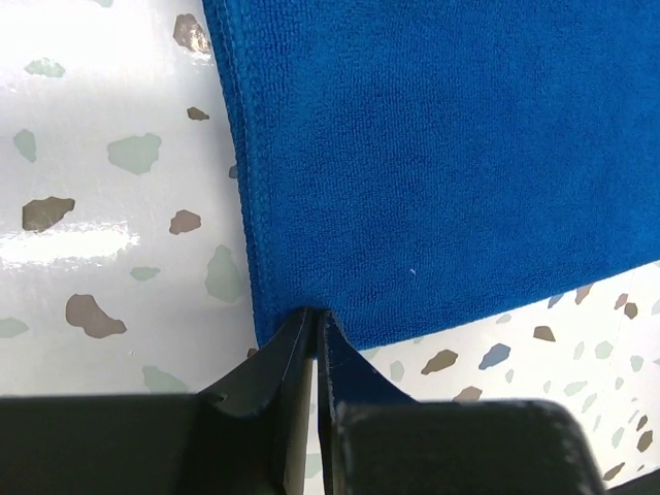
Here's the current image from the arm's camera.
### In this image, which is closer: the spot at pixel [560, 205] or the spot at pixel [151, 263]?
the spot at pixel [151, 263]

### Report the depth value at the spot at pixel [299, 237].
around 13.6 centimetres

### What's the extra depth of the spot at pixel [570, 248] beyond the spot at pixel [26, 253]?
around 5.7 centimetres

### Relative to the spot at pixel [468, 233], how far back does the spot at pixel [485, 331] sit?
around 3.5 centimetres

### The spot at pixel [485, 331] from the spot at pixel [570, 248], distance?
around 5.3 centimetres

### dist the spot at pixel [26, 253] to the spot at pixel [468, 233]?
around 14.8 centimetres

